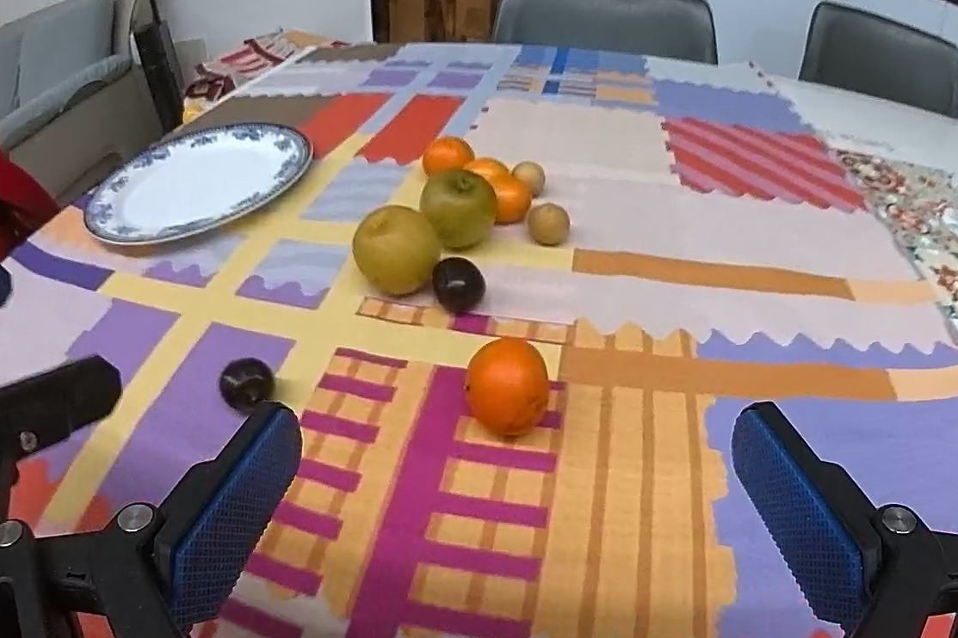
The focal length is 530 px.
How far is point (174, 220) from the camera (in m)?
0.35
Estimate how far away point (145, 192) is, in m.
0.39
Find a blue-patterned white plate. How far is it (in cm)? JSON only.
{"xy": [205, 178], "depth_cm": 41.3}
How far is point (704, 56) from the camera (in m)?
0.80
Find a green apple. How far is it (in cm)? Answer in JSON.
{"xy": [458, 205], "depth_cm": 31.3}
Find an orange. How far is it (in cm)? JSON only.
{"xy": [506, 376], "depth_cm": 20.8}
